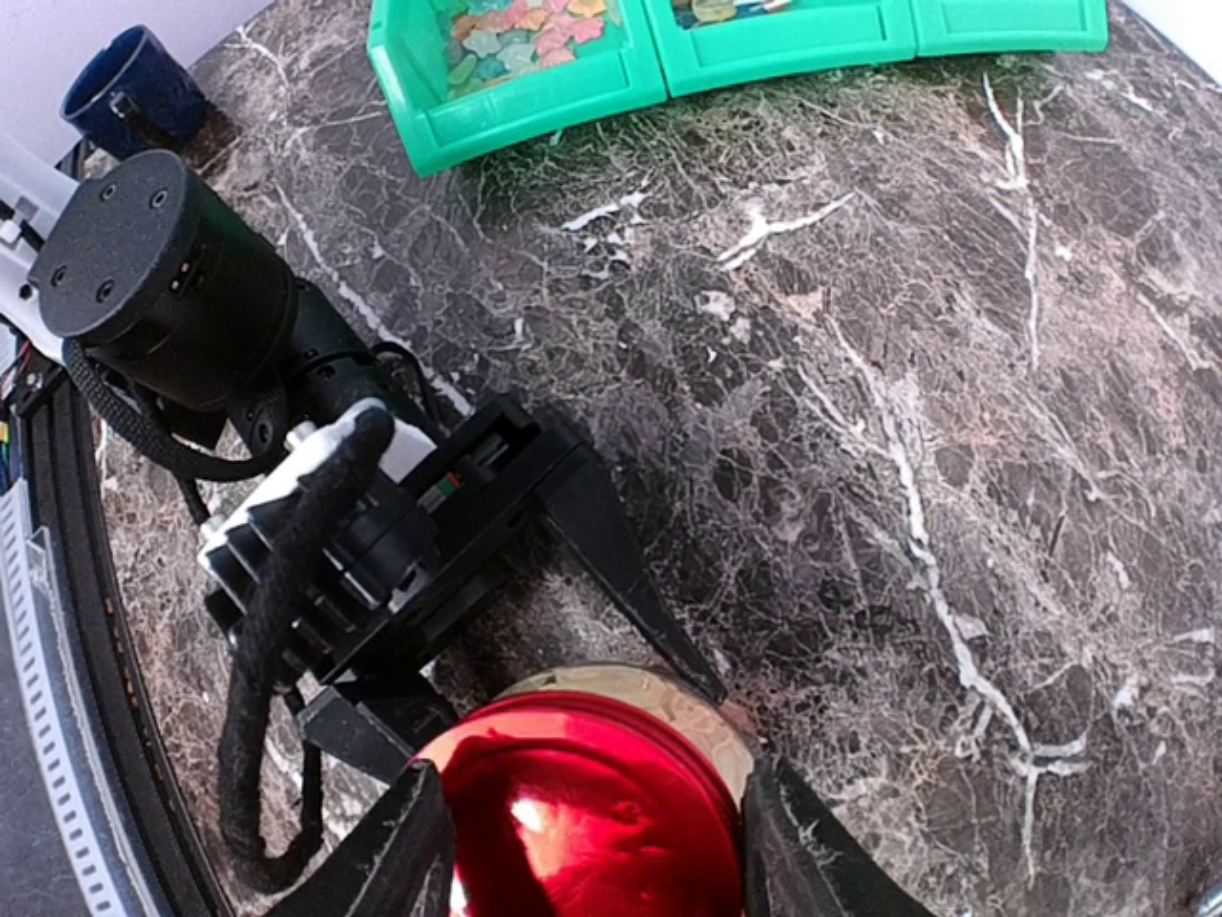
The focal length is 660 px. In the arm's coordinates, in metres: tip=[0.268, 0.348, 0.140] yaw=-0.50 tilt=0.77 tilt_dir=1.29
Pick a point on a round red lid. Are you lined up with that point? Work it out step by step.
Round red lid: pixel (583, 812)
Spot straight below the gripper: (595, 791)
Gap right in the image ≈ -0.001 m
Gap up in the image ≈ -0.003 m
Image right, in the arm's axes = (cos(yaw), sin(yaw)) = (cos(-0.50), sin(-0.50)) = (0.878, -0.479)
Image up, in the arm's axes = (-sin(yaw), cos(yaw)) = (0.479, 0.878)
Move = gap right × image right + gap up × image up = -0.001 × (0.878, -0.479) + (-0.003) × (0.479, 0.878) = (-0.002, -0.002) m
New position = tip + move = (0.268, 0.348) + (-0.002, -0.002) = (0.266, 0.346) m
Distance to move = √((-0.002)² + (-0.002)²) = 0.003 m
Lined up (within 0.02 m)? 0.003 < 0.02, so yes
